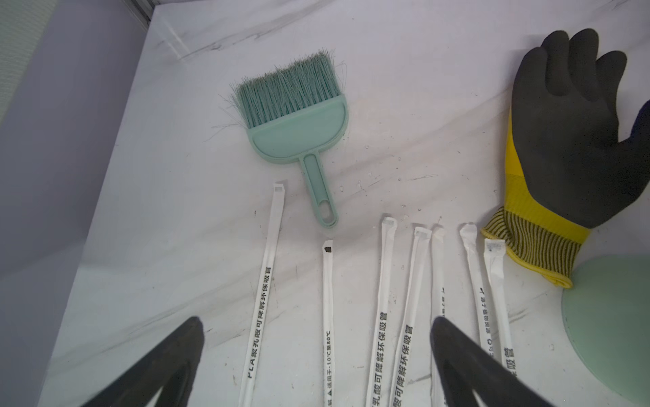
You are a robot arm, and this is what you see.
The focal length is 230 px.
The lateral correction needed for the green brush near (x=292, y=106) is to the left.
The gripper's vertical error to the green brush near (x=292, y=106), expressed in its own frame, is 2.3 in up.
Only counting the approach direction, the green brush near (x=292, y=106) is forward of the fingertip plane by 8.8 in.
